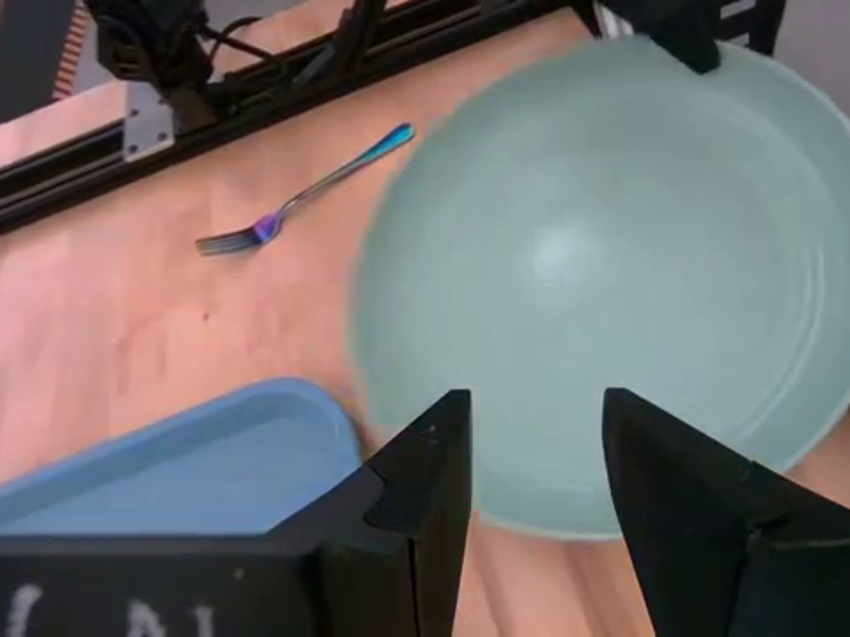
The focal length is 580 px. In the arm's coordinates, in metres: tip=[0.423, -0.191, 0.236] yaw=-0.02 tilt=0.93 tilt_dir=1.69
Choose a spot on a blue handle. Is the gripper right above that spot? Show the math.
Blue handle: at (395, 140)
Going straight down, the gripper lands at: (586, 592)
Gap right in the image: about -0.127 m
Gap up in the image: about 0.357 m
Image right, in the arm's axes = (cos(yaw), sin(yaw)) = (cos(-0.02), sin(-0.02)) = (1.000, -0.020)
Image up, in the arm's axes = (-sin(yaw), cos(yaw)) = (0.020, 1.000)
Move = gap right * image right + gap up * image up = -0.127 * (1.000, -0.020) + 0.357 * (0.020, 1.000) = (-0.120, 0.360) m
Target = tip + move = (0.423, -0.191) + (-0.120, 0.360) = (0.303, 0.169) m
Length of the move = sqrt((-0.120)^2 + 0.360^2) = 0.379 m
Lined up (within 0.02 m)? 0.379 >= 0.02, so no
